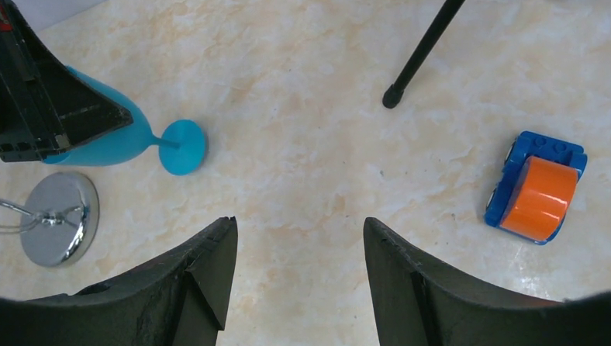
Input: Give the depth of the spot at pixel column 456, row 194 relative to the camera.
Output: 336 mm.
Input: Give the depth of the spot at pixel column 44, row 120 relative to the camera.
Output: 220 mm.
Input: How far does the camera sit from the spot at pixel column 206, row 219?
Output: 430 mm.
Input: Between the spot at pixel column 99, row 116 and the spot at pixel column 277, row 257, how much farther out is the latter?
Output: 108 mm.
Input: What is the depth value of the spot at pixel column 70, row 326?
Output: 45 mm.
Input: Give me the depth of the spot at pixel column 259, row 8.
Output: 473 mm.
